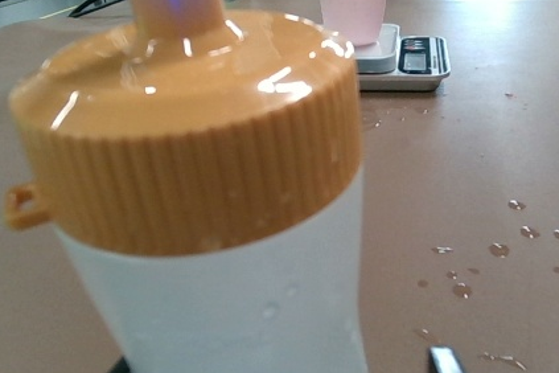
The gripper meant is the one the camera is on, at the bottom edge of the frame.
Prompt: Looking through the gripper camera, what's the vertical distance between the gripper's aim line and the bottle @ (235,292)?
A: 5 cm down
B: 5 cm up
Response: B

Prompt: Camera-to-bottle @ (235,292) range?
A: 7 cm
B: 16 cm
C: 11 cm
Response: A

